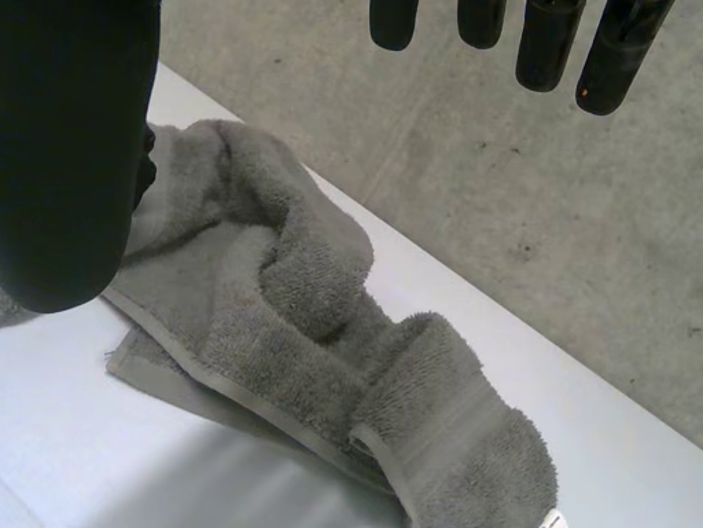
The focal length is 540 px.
> How far away does the surface at (661, 424) sit from the point where this was shot in cm? No need to be exact.
61
> Depth estimate for the surface at (622, 359), please. [cm] No need to be exact.
63
> the surface at (573, 83) vs the towel seen at (310, 322), which is further away
surface at (573, 83)
> what is distance of the surface at (532, 432) to the camera
[cm] No need to be exact.
34
> how far past the surface at (206, 168) is the surface at (555, 362), depth-wise
[cm] No need to be exact.
19
> Guess how far the surface at (452, 116) is from the lens. [cm] No need to be exact.
66
